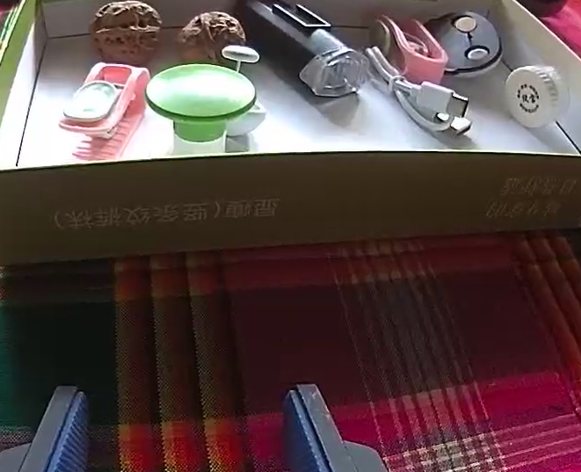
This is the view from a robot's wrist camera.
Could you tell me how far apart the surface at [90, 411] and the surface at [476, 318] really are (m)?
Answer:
approx. 0.112 meters
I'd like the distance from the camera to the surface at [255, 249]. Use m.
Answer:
approx. 0.159 meters
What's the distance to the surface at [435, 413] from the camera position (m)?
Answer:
approx. 0.133 meters
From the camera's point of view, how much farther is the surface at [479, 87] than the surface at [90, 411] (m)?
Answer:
approx. 0.127 meters
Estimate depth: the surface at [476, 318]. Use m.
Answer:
approx. 0.155 meters
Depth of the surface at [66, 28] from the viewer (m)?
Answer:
approx. 0.228 meters
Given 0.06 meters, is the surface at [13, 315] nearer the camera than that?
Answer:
no
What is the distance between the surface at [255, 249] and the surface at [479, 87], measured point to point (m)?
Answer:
approx. 0.154 meters
